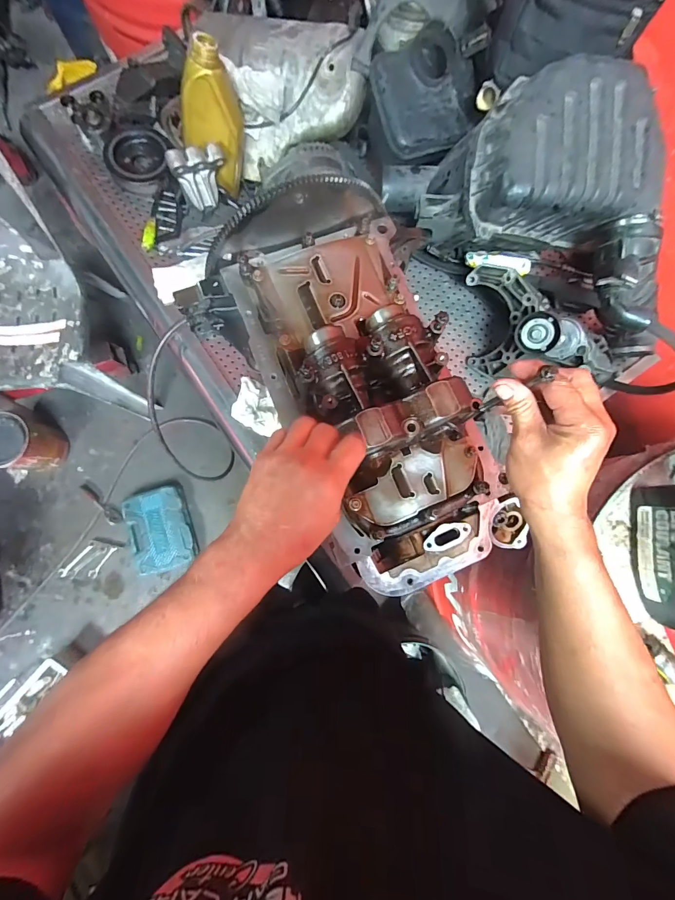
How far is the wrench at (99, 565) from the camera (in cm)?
131.2
